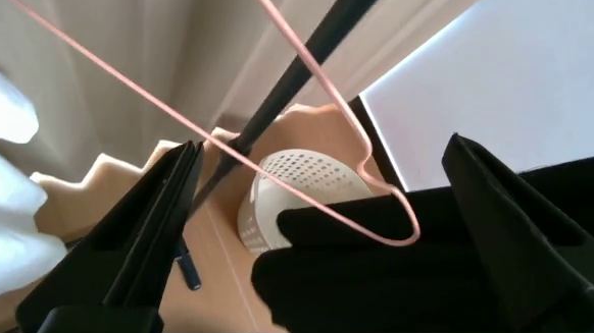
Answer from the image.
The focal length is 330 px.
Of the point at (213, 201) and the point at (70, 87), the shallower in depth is the point at (70, 87).
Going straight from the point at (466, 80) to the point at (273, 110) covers 105.1 centimetres.
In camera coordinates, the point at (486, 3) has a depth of 103.2 centimetres.
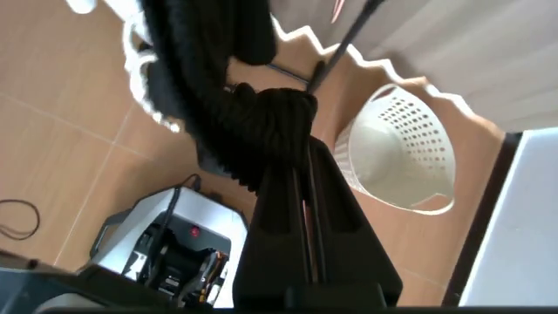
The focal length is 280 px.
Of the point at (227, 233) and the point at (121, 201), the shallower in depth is the point at (227, 233).
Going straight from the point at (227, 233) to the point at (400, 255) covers 81.4 centimetres.
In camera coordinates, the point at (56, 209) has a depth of 113.9 centimetres.
